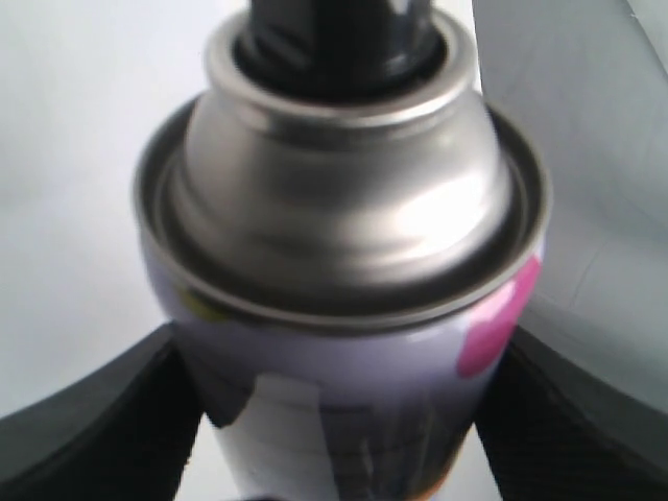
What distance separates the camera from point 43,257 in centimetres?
18.7

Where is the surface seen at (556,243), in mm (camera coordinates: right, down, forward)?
(338, 21, 783)

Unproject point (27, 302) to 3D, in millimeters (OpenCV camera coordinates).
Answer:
(-108, 26, 184)

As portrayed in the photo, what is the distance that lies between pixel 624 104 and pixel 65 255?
0.661m

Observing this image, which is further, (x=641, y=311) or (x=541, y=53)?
(x=641, y=311)

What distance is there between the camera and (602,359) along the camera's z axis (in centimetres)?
82.7

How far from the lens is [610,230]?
2.383 feet

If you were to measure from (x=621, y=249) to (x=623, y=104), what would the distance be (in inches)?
8.18

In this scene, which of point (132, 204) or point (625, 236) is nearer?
point (132, 204)

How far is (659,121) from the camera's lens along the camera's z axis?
0.625m

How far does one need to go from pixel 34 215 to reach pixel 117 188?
3.2 centimetres

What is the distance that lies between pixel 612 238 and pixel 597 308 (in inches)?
4.92

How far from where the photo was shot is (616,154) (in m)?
0.674

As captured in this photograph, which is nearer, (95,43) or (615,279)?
(95,43)

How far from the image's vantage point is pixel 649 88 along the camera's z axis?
0.615 metres

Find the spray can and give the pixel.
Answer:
(343, 261)

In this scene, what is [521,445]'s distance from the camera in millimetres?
95

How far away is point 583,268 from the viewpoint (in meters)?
0.775
